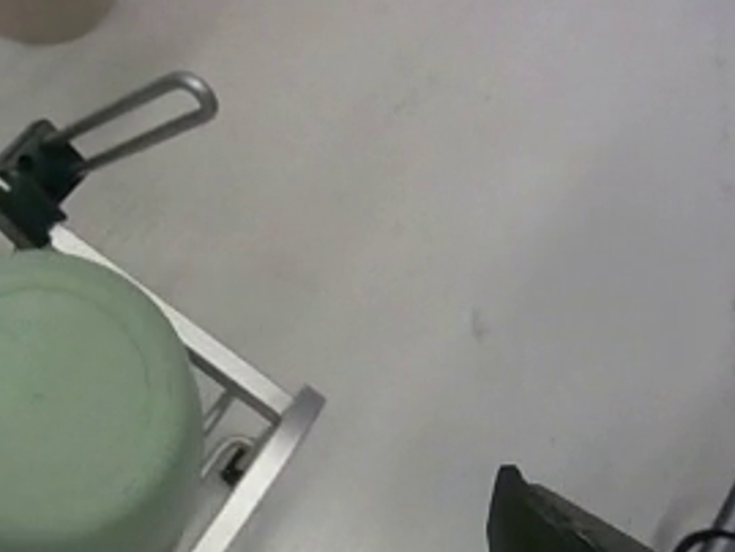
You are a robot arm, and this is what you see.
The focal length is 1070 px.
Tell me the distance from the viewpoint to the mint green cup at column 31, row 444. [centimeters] 16.9 centimeters
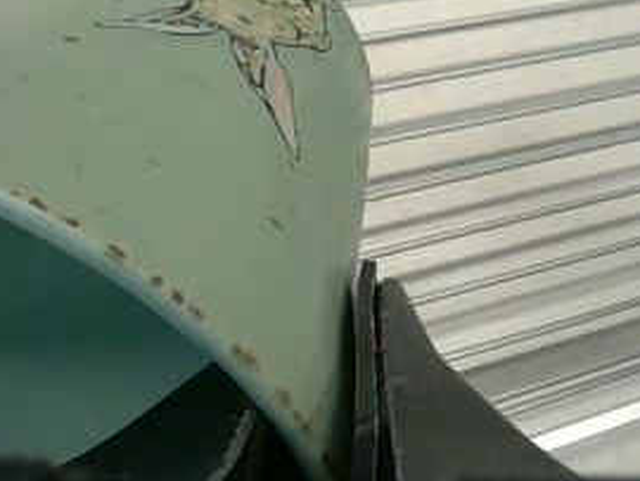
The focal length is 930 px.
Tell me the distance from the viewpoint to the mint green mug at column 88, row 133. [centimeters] 9.8 centimeters
